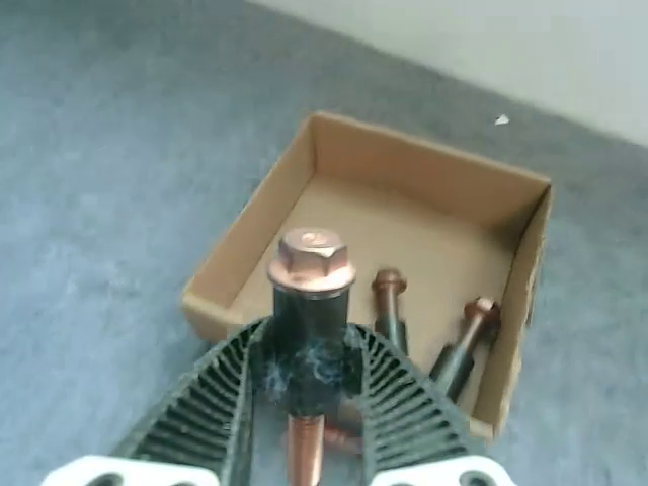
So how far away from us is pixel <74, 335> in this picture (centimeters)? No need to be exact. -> Approximately 27 centimeters.
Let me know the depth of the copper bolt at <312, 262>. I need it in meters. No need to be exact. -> Approximately 0.11 meters.
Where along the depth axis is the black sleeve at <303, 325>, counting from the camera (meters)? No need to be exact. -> Approximately 0.11 meters.
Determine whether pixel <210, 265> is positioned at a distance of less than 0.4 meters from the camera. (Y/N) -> Y.
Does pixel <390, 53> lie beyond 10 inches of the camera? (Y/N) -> Y.
